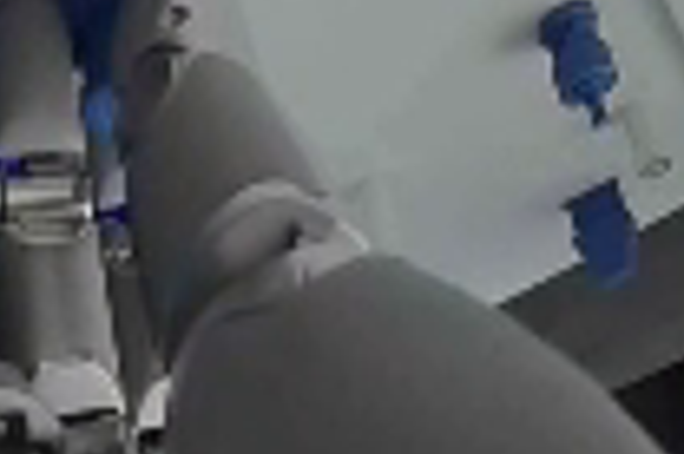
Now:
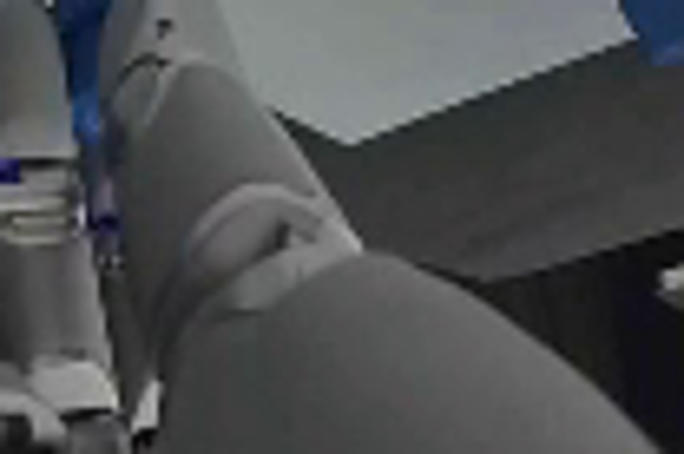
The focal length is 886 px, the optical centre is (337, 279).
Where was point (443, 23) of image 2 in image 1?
[471, 276]
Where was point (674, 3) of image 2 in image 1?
[634, 246]
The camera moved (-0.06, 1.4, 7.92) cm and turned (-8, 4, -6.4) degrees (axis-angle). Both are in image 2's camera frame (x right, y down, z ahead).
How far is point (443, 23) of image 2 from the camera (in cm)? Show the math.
Match in image 1: (471, 276)
Lens distortion: too large to triangulate
Depth ≈ 22.4 cm
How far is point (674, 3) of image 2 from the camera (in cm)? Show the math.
Match in image 1: (634, 246)
Lens distortion: too large to triangulate
Depth ≈ 18.7 cm
